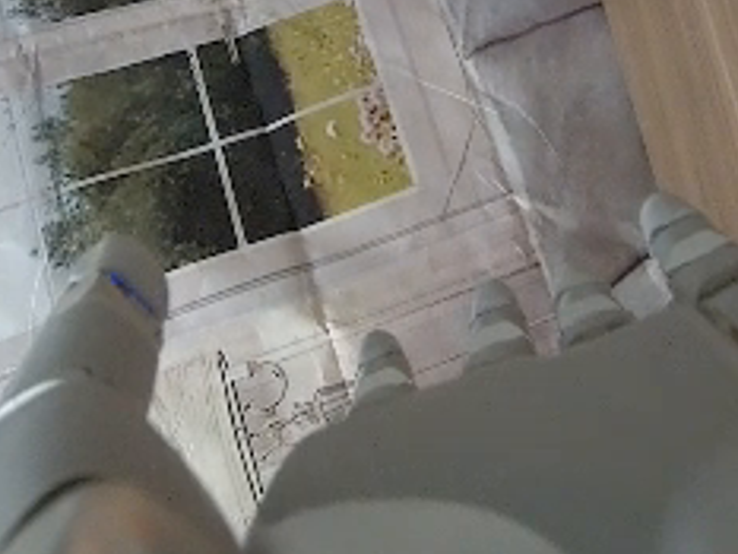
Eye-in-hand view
1. I want to know how far the point at (369, 80) is from the camera. Tell me briefly.
It's about 50.4 cm away.
2. the camera and the point at (337, 324) less than 100 cm apart?
Yes.
3. Measure the straight-line distance from the point at (543, 115) to the point at (327, 349). Tell me briefly.
The distance is about 21.5 cm.
4. How far back from the lens is the point at (296, 321)? Tell me briefly.
Close to 48.6 cm.
5. If you measured straight from the point at (369, 80) to the point at (337, 324) with a ruler, what would you get? Tell me briefly.
16.3 cm
6. How far is the point at (197, 49) from me, looking through this camera? Tell me briefly.
Close to 51.6 cm.
